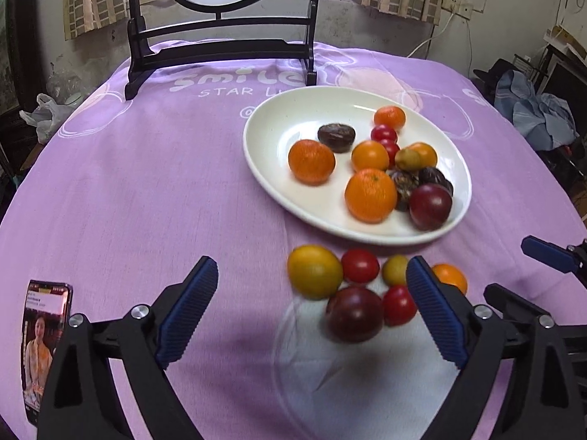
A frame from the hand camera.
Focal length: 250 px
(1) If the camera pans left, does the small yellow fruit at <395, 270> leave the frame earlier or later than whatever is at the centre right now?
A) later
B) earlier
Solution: B)
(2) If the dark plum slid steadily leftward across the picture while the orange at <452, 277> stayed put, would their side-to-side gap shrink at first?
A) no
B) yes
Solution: A)
